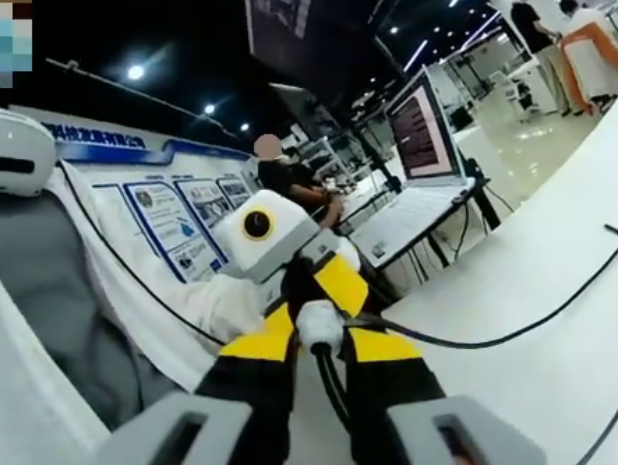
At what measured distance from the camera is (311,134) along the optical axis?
145.7cm

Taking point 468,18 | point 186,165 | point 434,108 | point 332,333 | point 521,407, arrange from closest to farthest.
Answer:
point 332,333
point 521,407
point 434,108
point 186,165
point 468,18

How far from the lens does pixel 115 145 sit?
2.126 metres

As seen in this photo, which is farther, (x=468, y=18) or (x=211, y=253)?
(x=468, y=18)

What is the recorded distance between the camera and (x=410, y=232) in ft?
1.790

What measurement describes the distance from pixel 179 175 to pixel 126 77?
3.897ft

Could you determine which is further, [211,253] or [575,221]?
[211,253]

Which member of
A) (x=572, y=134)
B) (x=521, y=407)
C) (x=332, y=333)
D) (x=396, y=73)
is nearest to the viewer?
(x=332, y=333)

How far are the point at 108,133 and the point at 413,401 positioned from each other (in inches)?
115.11

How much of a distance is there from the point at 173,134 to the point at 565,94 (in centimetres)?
477.9

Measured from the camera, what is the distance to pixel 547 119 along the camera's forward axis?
2723 mm

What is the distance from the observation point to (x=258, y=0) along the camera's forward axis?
0.568 meters

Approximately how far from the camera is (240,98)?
3.944 metres

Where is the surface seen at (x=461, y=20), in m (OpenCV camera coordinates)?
(2.859, -3.941, 3.927)

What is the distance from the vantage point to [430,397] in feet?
0.216

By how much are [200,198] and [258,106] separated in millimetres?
2277

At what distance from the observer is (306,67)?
0.753 m

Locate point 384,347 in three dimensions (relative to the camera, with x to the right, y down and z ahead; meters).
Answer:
(0.026, 0.041, 0.096)

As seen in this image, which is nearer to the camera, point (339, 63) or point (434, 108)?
point (434, 108)

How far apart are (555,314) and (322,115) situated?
1543mm

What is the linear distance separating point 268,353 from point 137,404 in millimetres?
207

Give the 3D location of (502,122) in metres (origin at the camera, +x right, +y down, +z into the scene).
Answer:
(3.191, -1.742, 3.828)

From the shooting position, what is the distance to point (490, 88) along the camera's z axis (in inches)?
158.84
